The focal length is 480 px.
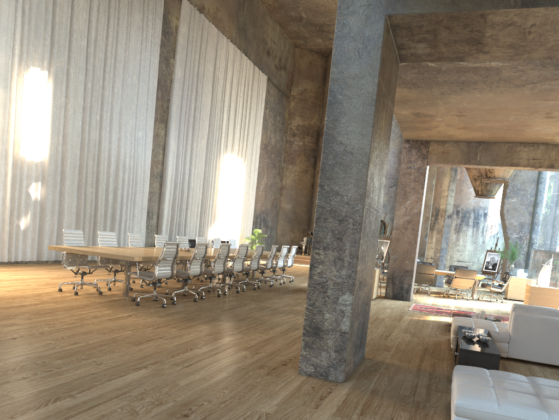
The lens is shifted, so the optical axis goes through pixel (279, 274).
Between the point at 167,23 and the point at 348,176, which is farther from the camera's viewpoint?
the point at 167,23

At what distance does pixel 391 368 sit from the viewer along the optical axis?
5121 mm

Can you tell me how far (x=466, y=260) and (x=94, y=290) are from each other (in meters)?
19.8

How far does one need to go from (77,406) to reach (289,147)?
25.0 metres

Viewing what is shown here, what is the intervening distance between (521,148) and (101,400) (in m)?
10.5

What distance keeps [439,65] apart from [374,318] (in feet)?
13.6

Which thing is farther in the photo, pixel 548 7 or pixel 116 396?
pixel 548 7

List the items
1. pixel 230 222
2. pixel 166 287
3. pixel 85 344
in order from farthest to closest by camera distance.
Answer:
pixel 230 222, pixel 166 287, pixel 85 344

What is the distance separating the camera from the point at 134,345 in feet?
16.3

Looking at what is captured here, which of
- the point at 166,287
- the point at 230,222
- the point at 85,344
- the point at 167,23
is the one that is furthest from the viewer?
the point at 230,222

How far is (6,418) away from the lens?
116 inches

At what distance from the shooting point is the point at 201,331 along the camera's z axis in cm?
599

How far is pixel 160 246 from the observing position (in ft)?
34.3

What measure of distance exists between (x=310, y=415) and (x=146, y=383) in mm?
1344

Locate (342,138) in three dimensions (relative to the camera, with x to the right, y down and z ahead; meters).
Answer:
(0.57, -1.23, 4.32)

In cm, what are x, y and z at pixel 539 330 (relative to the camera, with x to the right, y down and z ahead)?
(321, 69, 594)

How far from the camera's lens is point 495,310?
11.5 metres

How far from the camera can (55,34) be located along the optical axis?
11.1 metres

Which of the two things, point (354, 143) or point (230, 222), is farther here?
point (230, 222)

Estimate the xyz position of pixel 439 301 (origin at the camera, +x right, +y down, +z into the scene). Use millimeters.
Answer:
(4159, 678, 12497)

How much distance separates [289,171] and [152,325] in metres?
22.0

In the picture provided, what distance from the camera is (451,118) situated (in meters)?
9.27

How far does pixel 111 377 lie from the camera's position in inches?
154
